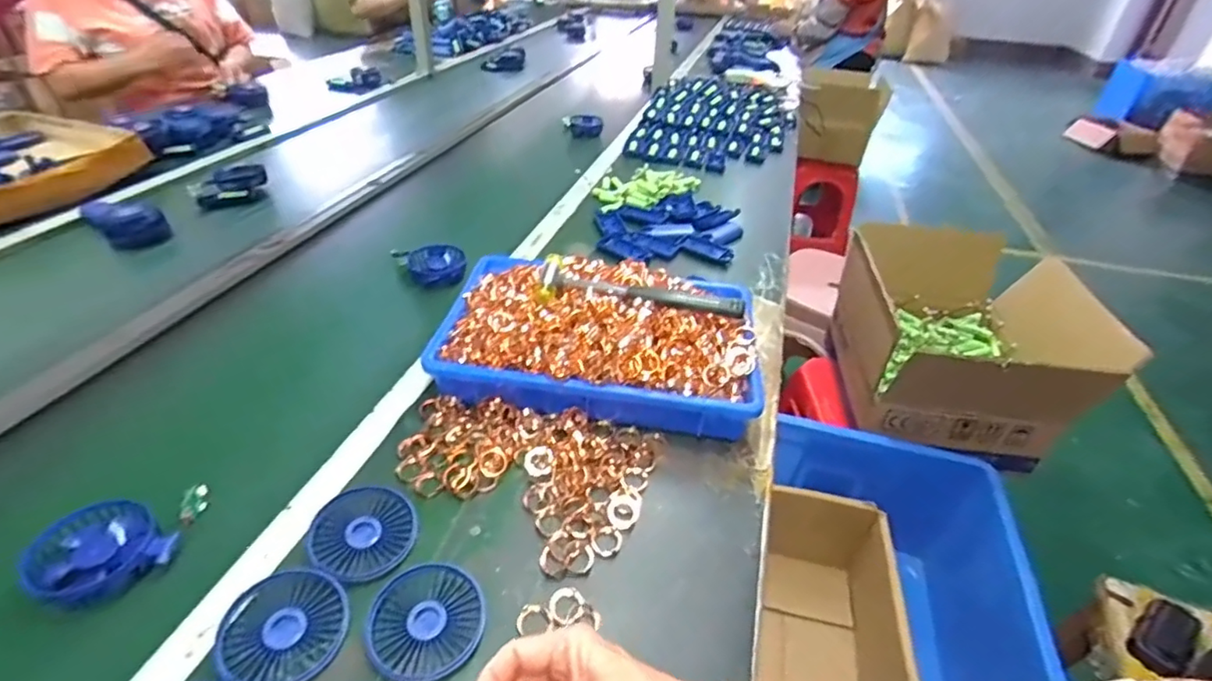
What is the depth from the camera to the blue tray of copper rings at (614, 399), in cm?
68.7
